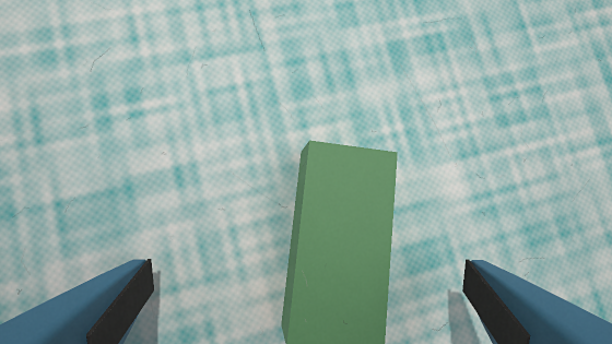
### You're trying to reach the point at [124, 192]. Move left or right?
Left for the point at [124, 192].

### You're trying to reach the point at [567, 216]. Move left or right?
Right for the point at [567, 216].

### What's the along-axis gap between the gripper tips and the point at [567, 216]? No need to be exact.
0.03 m.

